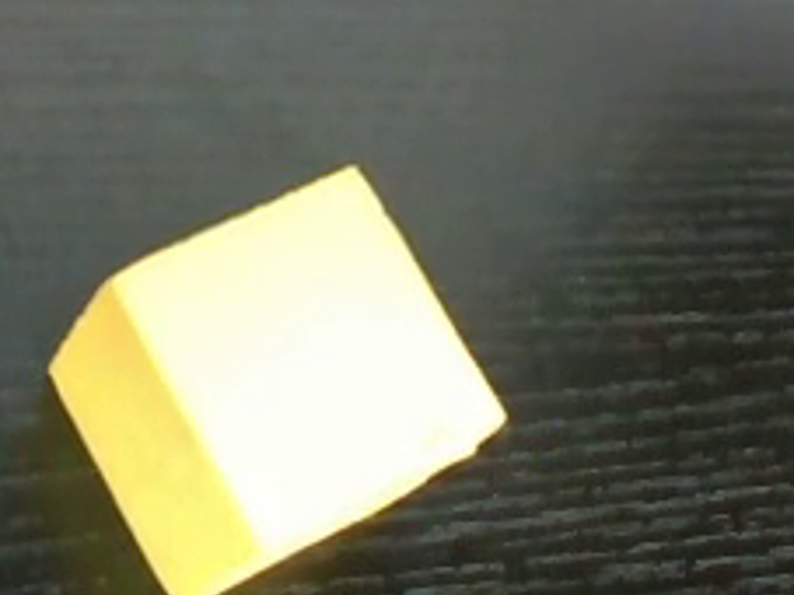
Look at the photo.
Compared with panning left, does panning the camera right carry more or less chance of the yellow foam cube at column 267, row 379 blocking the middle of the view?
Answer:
less
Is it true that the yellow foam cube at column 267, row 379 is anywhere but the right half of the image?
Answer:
yes
